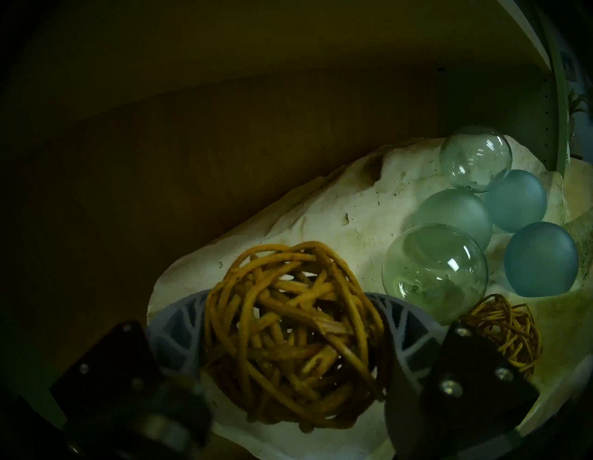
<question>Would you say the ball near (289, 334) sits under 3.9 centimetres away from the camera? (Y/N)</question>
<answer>N</answer>
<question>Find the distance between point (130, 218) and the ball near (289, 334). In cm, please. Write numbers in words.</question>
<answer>twenty-six centimetres</answer>
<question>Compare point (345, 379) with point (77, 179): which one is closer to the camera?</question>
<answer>point (345, 379)</answer>
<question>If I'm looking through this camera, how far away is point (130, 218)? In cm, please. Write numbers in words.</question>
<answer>twenty-five centimetres</answer>
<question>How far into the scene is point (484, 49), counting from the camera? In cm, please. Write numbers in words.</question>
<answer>twenty centimetres</answer>
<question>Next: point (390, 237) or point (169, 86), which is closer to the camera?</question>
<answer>point (169, 86)</answer>
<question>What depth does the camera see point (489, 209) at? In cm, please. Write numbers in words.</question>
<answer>thirty centimetres</answer>
